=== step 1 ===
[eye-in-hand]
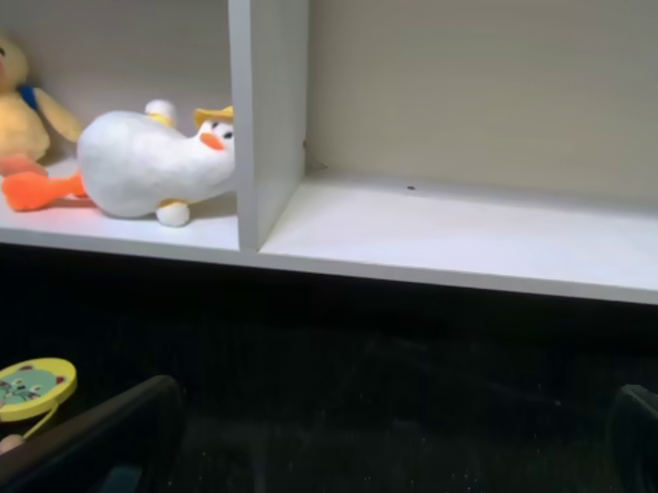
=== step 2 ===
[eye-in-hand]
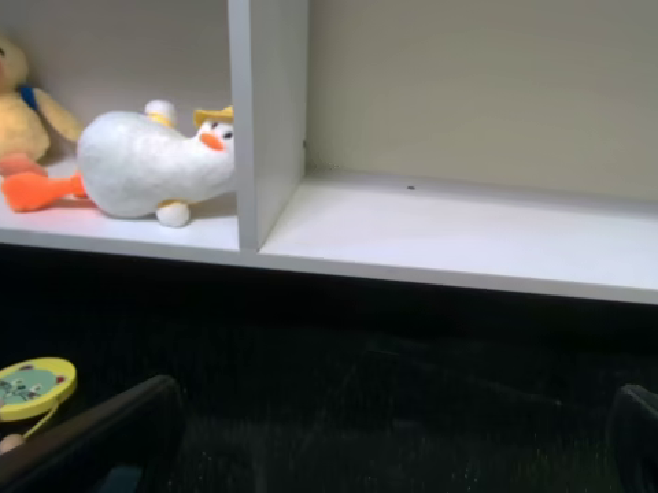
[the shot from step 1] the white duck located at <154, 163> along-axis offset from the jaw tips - 9 inches
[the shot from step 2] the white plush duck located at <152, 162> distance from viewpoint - 12 inches
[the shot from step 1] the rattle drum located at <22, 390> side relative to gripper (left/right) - left
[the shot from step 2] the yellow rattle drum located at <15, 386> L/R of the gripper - left
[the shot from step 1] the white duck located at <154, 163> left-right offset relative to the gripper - left: 7 inches
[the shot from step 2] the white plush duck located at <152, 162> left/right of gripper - left
